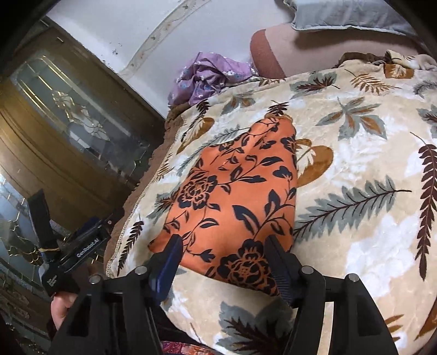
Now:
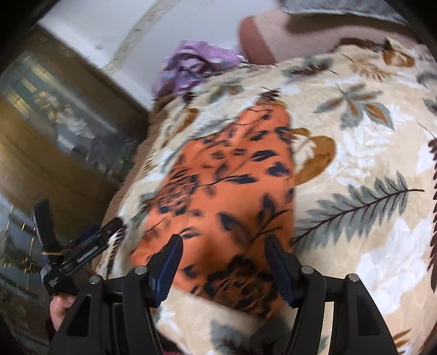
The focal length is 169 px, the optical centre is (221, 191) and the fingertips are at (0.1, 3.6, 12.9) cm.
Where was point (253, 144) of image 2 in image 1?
[263, 152]
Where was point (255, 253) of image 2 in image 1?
[261, 238]
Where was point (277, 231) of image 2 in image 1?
[280, 220]
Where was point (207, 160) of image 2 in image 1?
[222, 164]
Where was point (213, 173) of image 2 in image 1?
[228, 175]
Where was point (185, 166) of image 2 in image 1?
[202, 169]
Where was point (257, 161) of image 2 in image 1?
[266, 165]
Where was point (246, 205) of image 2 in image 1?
[255, 200]
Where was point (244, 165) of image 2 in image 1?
[254, 168]
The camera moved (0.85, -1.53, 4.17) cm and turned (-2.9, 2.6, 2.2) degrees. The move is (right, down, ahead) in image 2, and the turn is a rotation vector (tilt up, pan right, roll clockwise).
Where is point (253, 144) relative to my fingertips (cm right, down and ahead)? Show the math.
Match in image 1: (263, 152)
Lens distortion: small
Corrected for the turn = (263, 152) rotated by (2.9, -2.6, -2.2) degrees = (254, 142)
Disparity in y = 142 - 144 = -2 px, too small to triangulate
Depth by eye ~ 20.6 cm
Right of the camera ~ 4.2 cm
Down from the camera ~ -5.9 cm
From the fingertips = (right, down, depth) - fingertips = (4.2, -5.9, 20.6) - (0.1, 3.6, 12.9) = (4.1, -9.5, 7.7) cm
Between the fingers? no
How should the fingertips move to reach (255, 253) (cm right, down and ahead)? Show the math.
Match in image 1: (261, 238)
Lens distortion: small
Corrected for the turn = (261, 238) rotated by (2.9, -2.6, -2.2) degrees = (254, 227)
Disparity in y = 227 - 253 = -26 px
Pixels from centre = 227 - 191 = 36 px
Depth = (focal length * move down - pixels from centre * move ahead) / disparity = (169 * (-1.53) - 36 * 4.17) / (-26) = (-258.57 - 150.12) / (-26) = -408.69 / (-26) = 15.7 cm
Right of the camera ~ 3.4 cm
Down from the camera ~ 6.2 cm
From the fingertips = (right, down, depth) - fingertips = (3.4, 6.2, 15.7) - (0.1, 3.6, 12.9) = (3.3, 2.6, 2.8) cm
Between the fingers? no
